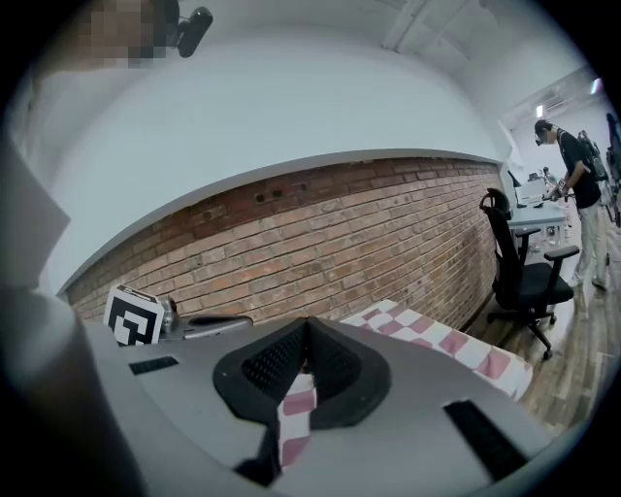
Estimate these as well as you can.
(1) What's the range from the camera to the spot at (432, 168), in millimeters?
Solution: ~751 millimeters
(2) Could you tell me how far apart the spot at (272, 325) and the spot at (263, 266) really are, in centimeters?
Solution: ~51.7 centimeters
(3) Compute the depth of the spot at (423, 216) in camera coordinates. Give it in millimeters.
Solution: ~716 millimeters
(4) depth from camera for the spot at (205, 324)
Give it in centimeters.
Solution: ~17.6 centimeters
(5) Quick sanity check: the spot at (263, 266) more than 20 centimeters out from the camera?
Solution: yes
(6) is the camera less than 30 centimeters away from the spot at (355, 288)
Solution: no
